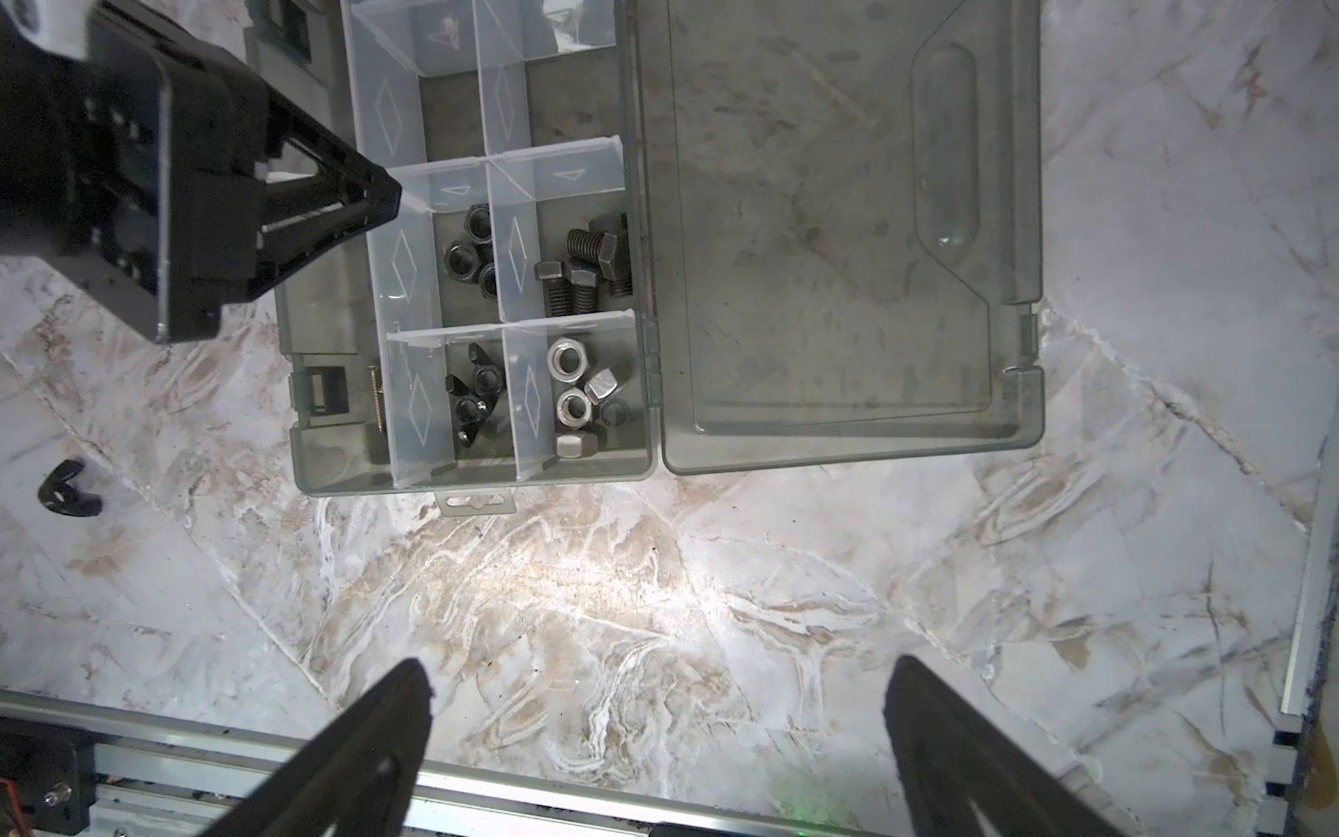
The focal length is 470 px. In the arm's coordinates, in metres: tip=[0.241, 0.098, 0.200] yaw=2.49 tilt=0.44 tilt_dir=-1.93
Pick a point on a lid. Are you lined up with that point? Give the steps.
Lid: at (844, 169)
Spot straight below the gripper: (698, 491)
Offset right in the picture ≈ 0.078 m
Offset up in the picture ≈ 0.169 m
Picture right, in the arm's axes = (cos(yaw), sin(yaw)) = (cos(2.49), sin(2.49)) = (-0.795, 0.606)
Picture up, in the arm's axes = (-sin(yaw), cos(yaw)) = (-0.606, -0.795)
Move = offset right · picture right + offset up · picture up = 0.078 · (-0.795, 0.606) + 0.169 · (-0.606, -0.795) = (-0.164, -0.087) m
Target = tip + move = (0.241, 0.098) + (-0.164, -0.087) = (0.077, 0.011) m
Length of the move = √((-0.164)² + (-0.087)²) = 0.186 m
Lined up (within 0.02 m)? 0.186 ≥ 0.02, so no
